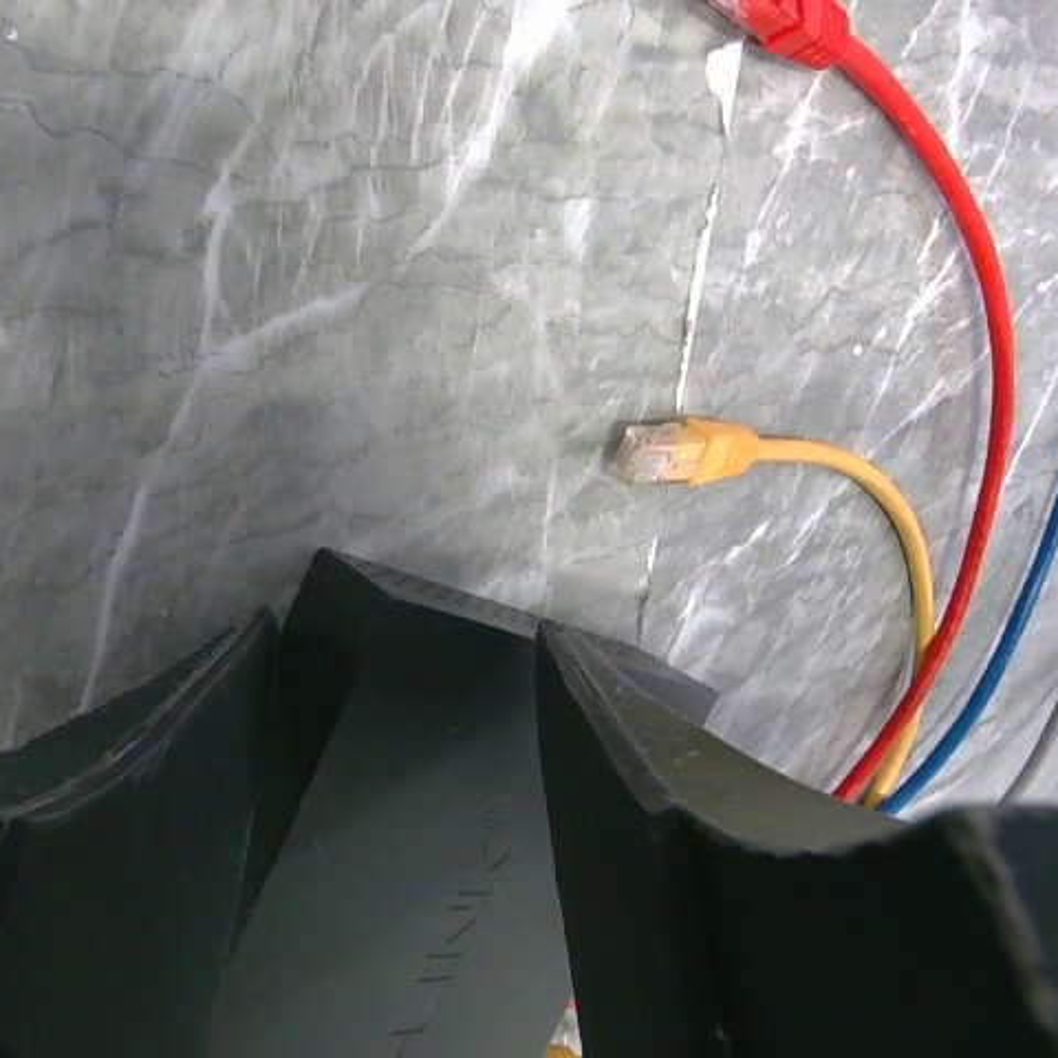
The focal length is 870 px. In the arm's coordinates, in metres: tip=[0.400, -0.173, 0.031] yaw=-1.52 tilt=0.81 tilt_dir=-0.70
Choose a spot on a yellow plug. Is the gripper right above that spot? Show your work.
Yellow plug: at (688, 450)
Going straight down, the gripper lands at: (403, 637)
Offset right in the image ≈ 0.076 m
Offset up in the image ≈ 0.023 m
Image right, in the arm's axes = (cos(yaw), sin(yaw)) = (cos(-1.52), sin(-1.52)) = (0.051, -0.999)
Image up, in the arm's axes = (-sin(yaw), cos(yaw)) = (0.999, 0.051)
Move = offset right · image right + offset up · image up = 0.076 · (0.051, -0.999) + 0.023 · (0.999, 0.051) = (0.027, -0.075) m
Target = tip + move = (0.400, -0.173) + (0.027, -0.075) = (0.427, -0.248) m
Distance to move = √(0.027² + (-0.075)²) = 0.080 m
Lined up (within 0.02 m)? 0.080 ≥ 0.02, so no
